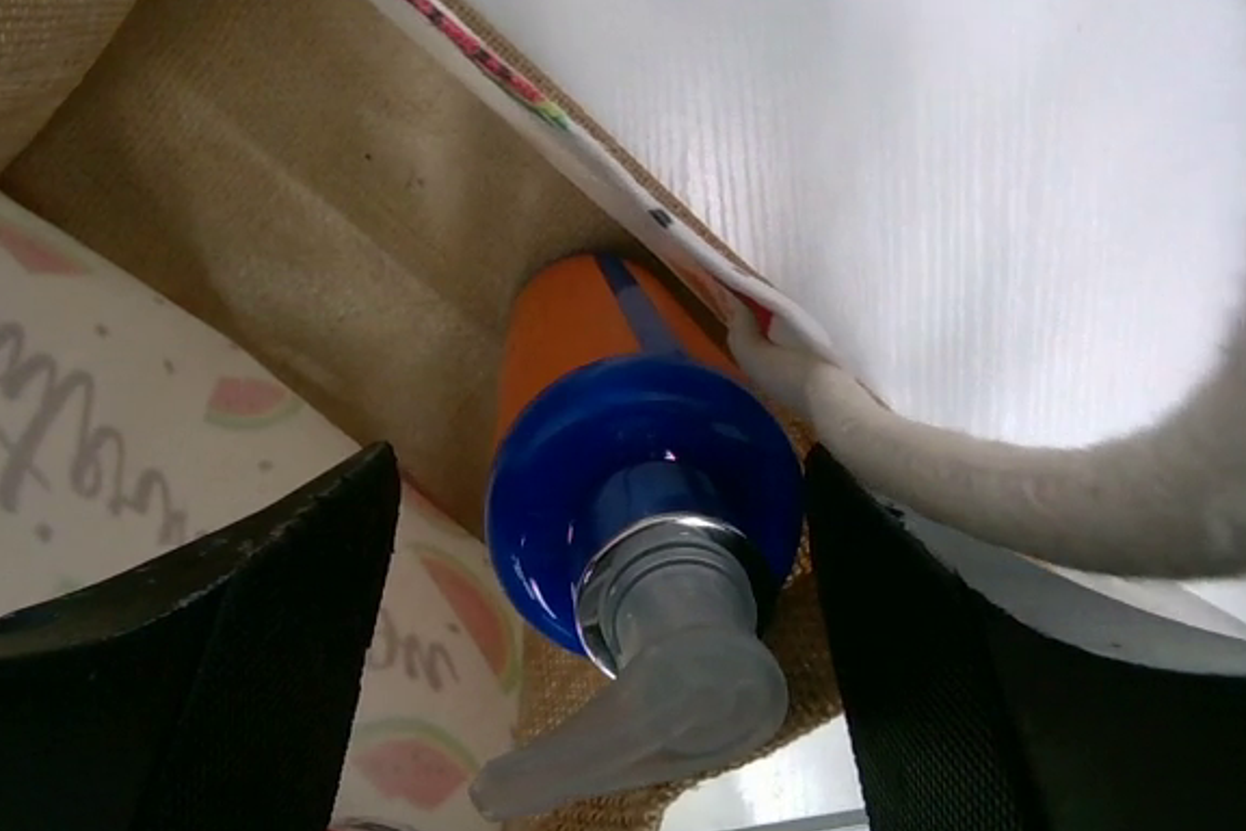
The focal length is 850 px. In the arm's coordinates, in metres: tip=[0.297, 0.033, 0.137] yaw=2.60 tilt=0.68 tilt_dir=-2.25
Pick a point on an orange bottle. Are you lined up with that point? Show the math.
Orange bottle: pixel (576, 343)
Going straight down, the gripper lands at: (597, 453)
Offset right in the picture ≈ -0.001 m
Offset up in the picture ≈ 0.013 m
Picture right, in the arm's axes = (cos(yaw), sin(yaw)) = (cos(2.60), sin(2.60)) = (-0.857, 0.516)
Picture up, in the arm's axes = (-sin(yaw), cos(yaw)) = (-0.516, -0.857)
Move = offset right × picture right + offset up × picture up = -0.001 × (-0.857, 0.516) + 0.013 × (-0.516, -0.857) = (-0.006, -0.012) m
New position = tip + move = (0.297, 0.033) + (-0.006, -0.012) = (0.291, 0.021) m
Length of the move = √((-0.006)² + (-0.012)²) = 0.013 m
Lined up (within 0.02 m)? 0.013 < 0.02, so yes
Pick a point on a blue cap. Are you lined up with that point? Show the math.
Blue cap: pixel (652, 440)
Going straight down, the gripper lands at: (597, 453)
Offset right in the picture ≈ 0.008 m
Offset up in the picture ≈ 0.006 m
Picture right, in the arm's axes = (cos(yaw), sin(yaw)) = (cos(2.60), sin(2.60)) = (-0.857, 0.516)
Picture up, in the arm's axes = (-sin(yaw), cos(yaw)) = (-0.516, -0.857)
Move = offset right × picture right + offset up × picture up = 0.008 × (-0.857, 0.516) + 0.006 × (-0.516, -0.857) = (-0.010, -0.001) m
New position = tip + move = (0.297, 0.033) + (-0.010, -0.001) = (0.287, 0.032) m
Length of the move = √((-0.010)² + (-0.001)²) = 0.010 m
Lined up (within 0.02 m)? 0.010 < 0.02, so yes
